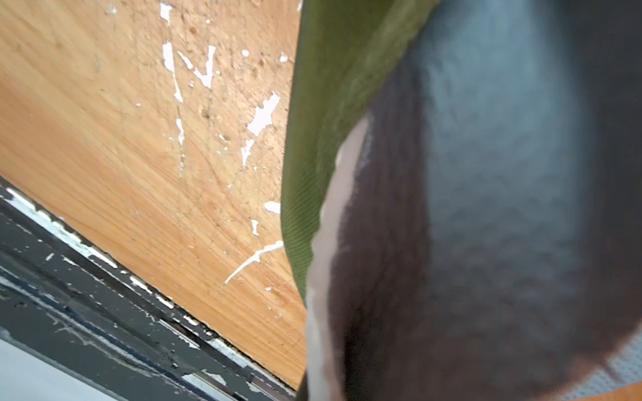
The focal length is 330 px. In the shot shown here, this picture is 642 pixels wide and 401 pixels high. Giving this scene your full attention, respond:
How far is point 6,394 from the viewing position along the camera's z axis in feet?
0.990

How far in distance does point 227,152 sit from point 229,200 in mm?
26

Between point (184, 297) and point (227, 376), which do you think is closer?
point (184, 297)

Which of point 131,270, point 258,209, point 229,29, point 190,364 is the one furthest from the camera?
point 190,364

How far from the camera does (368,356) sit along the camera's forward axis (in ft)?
0.245

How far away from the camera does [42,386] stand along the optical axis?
29.2cm

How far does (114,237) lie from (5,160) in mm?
59

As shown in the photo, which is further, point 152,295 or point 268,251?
point 152,295

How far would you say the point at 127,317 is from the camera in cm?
24.0

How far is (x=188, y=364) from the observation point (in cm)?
26.6

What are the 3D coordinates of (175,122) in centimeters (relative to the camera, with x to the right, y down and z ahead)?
(-6.5, -3.3, 15.4)

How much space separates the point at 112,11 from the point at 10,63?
5.4cm

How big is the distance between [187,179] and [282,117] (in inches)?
2.33

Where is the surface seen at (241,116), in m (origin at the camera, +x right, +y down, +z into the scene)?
(-0.035, -0.035, 0.149)

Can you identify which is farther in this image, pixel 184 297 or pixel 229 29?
pixel 184 297

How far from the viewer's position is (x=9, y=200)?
0.191 metres

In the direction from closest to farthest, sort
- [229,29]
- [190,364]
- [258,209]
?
[229,29] < [258,209] < [190,364]

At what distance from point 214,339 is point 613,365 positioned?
0.887ft

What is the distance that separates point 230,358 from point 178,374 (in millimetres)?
49

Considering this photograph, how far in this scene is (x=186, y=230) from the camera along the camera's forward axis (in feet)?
0.621

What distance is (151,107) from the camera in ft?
0.494

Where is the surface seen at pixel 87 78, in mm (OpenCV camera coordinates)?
(-99, -49, 147)

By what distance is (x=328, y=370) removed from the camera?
7.4 centimetres
